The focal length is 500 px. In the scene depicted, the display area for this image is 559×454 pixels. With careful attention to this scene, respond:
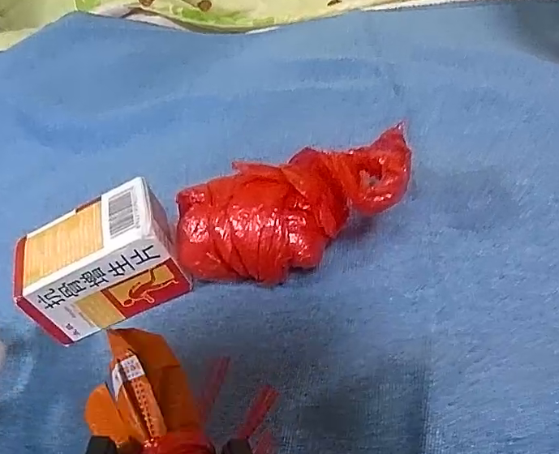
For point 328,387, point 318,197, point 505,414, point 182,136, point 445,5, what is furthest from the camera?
point 445,5

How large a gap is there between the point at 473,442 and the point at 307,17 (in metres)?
0.529

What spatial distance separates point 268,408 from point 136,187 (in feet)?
0.416

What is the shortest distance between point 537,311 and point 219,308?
0.488 feet

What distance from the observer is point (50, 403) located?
0.224 m

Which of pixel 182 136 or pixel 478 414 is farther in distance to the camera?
pixel 182 136

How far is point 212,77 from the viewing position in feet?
1.467

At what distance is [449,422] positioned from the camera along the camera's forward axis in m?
0.165

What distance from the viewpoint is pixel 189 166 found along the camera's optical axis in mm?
342

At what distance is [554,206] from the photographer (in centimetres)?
22.9

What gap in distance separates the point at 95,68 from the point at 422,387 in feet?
1.448

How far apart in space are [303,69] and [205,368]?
0.279 metres

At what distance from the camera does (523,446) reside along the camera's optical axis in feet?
0.495

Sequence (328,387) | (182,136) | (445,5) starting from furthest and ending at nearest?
(445,5)
(182,136)
(328,387)

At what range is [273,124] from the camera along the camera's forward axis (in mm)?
350

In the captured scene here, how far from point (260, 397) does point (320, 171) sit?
10.2 centimetres

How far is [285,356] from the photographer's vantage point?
8.19 inches

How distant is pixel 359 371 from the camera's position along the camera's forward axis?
0.192 meters

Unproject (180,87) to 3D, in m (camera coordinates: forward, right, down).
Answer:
(0.440, -0.085, -0.129)

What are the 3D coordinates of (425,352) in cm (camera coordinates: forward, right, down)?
(19.0, 6.0, 4.7)

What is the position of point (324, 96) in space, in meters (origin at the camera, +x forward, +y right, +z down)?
(0.360, 0.035, -0.096)

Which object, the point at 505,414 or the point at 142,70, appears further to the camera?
the point at 142,70

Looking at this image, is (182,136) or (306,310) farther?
(182,136)
